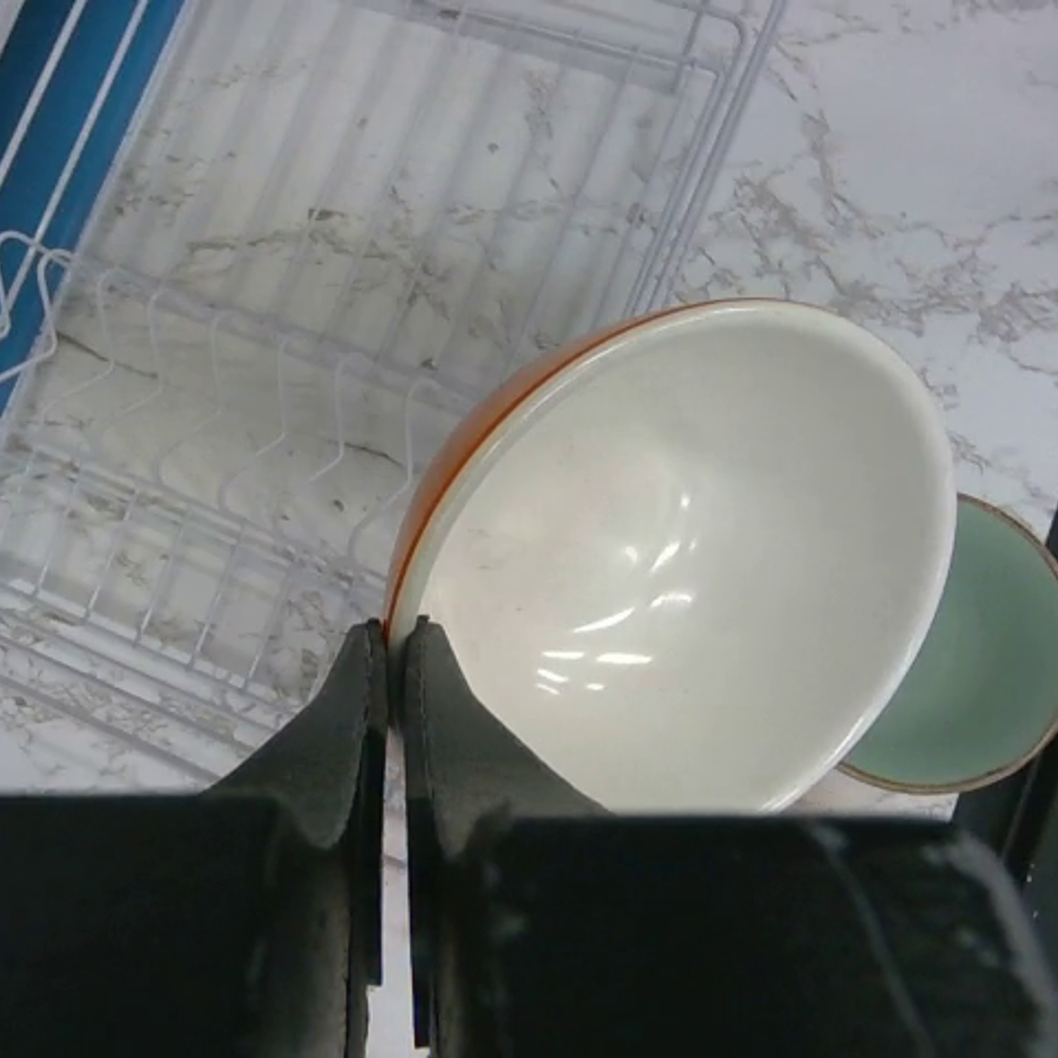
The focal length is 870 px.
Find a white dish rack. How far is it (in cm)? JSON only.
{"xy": [369, 203], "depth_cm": 45.1}
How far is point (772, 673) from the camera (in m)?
0.186
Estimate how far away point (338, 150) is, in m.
0.456
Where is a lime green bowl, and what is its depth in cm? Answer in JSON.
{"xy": [986, 693], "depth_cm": 34.8}
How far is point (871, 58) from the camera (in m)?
0.426
